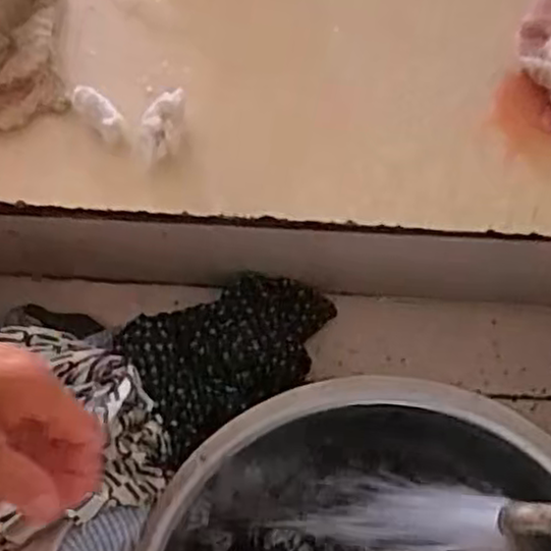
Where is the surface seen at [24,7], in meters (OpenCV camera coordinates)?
(-0.177, -0.186, 0.548)

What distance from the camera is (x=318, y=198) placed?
50.4cm

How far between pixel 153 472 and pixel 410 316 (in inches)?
9.97

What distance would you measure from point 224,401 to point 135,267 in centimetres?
14.3

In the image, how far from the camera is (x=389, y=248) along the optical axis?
53.5cm

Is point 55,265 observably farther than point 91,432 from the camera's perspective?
Yes

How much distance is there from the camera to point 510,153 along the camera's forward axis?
20.56 inches

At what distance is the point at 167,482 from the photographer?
48.3 cm

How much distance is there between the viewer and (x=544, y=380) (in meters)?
0.602

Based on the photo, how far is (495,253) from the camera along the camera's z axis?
534 mm

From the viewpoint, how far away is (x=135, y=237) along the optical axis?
54.8 centimetres

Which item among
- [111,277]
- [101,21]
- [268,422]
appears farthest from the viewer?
[111,277]

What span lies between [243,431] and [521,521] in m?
0.199

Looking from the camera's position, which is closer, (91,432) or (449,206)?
(91,432)

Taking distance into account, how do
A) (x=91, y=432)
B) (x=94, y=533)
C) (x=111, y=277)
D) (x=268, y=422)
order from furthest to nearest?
(x=111, y=277)
(x=268, y=422)
(x=94, y=533)
(x=91, y=432)

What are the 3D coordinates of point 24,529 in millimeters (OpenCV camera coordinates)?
(-155, 157, 437)

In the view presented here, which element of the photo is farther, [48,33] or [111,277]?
[111,277]

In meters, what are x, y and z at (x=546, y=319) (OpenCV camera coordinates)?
(0.222, 0.037, 0.611)

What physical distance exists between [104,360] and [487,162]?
29.1 cm

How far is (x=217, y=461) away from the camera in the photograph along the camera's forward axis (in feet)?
1.604

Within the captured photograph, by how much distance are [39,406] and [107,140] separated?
8.69 inches

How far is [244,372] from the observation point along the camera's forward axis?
21.17 inches

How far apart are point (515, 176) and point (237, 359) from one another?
0.228 m
